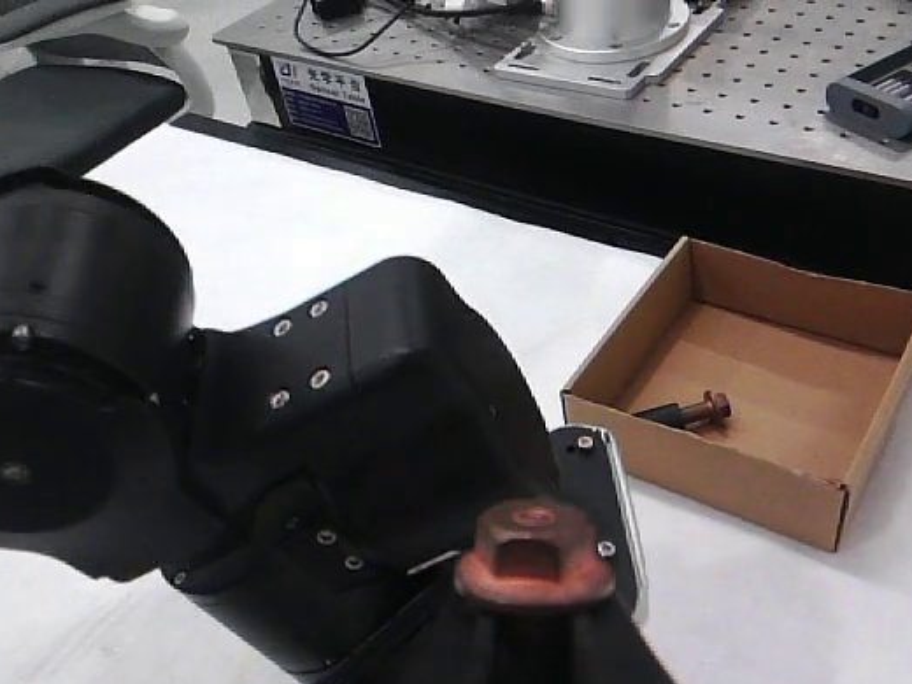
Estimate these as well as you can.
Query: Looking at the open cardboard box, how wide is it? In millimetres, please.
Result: 150mm
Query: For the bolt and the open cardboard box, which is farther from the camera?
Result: the open cardboard box
